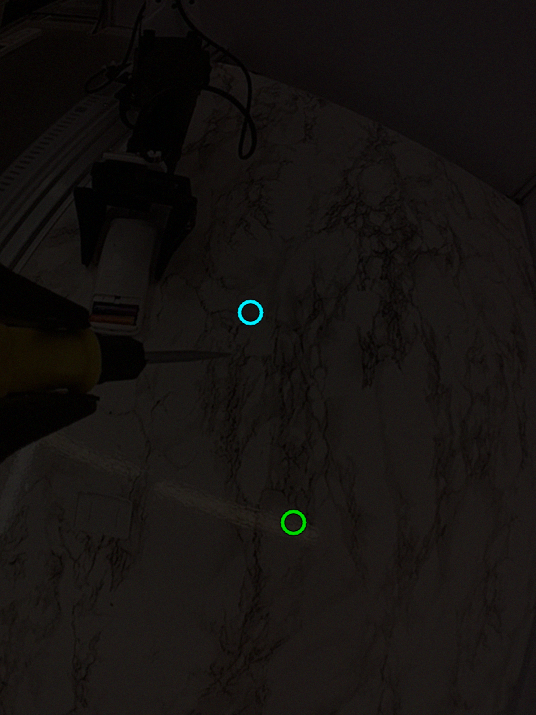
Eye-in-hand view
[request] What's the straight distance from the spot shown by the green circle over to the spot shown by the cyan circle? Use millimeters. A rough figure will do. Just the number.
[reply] 209
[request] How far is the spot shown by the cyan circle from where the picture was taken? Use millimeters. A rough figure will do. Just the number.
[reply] 393
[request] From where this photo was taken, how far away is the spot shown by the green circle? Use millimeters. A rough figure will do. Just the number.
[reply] 319
